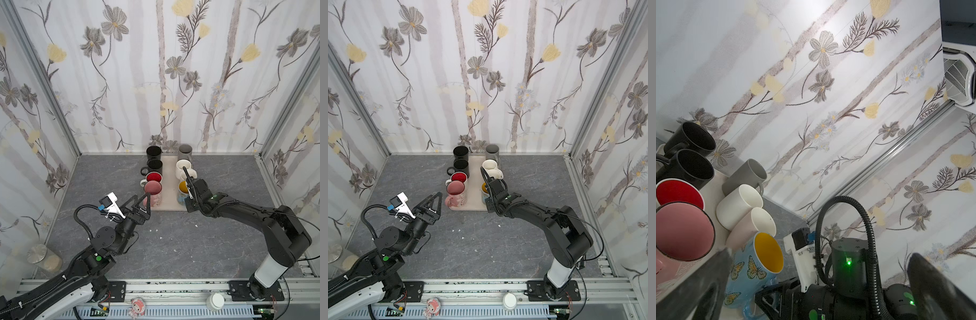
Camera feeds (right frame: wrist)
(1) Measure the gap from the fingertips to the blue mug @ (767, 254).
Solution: It's 355 mm.
